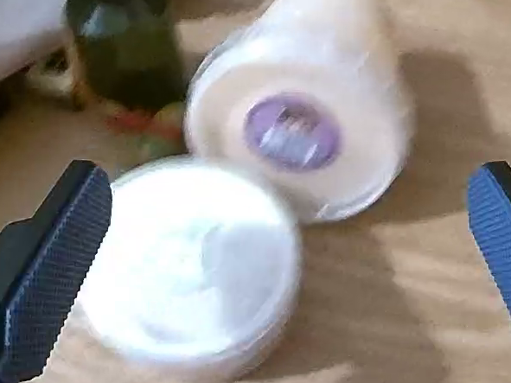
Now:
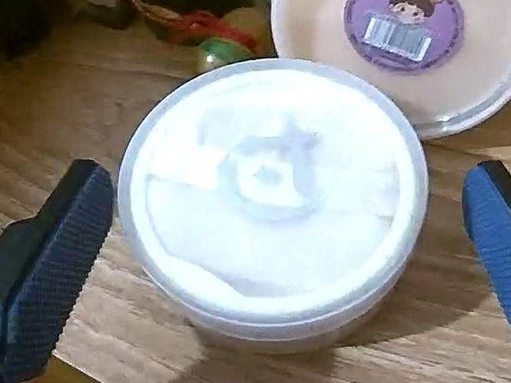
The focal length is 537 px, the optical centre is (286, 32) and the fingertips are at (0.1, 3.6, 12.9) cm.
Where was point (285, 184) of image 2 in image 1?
[193, 256]
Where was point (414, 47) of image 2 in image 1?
[302, 153]
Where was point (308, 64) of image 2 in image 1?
[216, 162]
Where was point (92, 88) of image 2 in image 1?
[51, 164]
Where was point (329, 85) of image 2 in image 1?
[231, 180]
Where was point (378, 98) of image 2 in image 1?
[269, 193]
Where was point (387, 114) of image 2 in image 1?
[275, 207]
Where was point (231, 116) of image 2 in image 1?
[153, 202]
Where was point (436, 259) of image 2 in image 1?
[320, 318]
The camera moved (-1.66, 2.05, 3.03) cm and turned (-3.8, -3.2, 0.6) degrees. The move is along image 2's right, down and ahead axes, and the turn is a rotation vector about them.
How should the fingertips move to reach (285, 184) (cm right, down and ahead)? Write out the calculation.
Same point in image 1: (193, 256)
Lens distortion: too large to triangulate
Depth ≈ 10.6 cm
Right of the camera = (x - centre x) * depth / focal length = (285 - 286) * 10.6 / 537 = 0.0 cm
Down from the camera = (y - centre y) * depth / focal length = (184 - 32) * 10.6 / 537 = 3.0 cm
From the fingertips = (right, down, depth) - fingertips = (0.0, 3.0, 10.6) - (0.1, 3.6, 12.9) = (-0.1, -0.6, -2.3) cm
Between the fingers? maybe
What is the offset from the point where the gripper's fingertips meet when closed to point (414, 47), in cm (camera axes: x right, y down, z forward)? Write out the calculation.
Same point in image 1: (302, 153)
Lens distortion: small
With the camera's turn undone = (302, 153) rotated by (3.8, 3.2, -0.6) degrees = (333, 116)
Parallax in x = 333 - 414 = -81 px
Pixels from centre = 333 - 286 = 47 px
Depth = (focal length * move right - pixels from centre * move ahead) / parallax = (537 * (-1.66) - 47 * 3.03) / (-81) = (-891.42 - 142.41) / (-81) = -1033.83 / (-81) = 12.8 cm
Right of the camera = (x - centre x) * depth / focal length = (414 - 286) * 12.8 / 537 = 3.1 cm
Down from the camera = (y - centre y) * depth / focal length = (47 - 32) * 12.8 / 537 = 0.4 cm
From the fingertips = (right, down, depth) - fingertips = (3.1, 0.4, 12.8) - (0.1, 3.6, 12.9) = (3.0, -3.2, -0.1) cm
Between the fingers? no
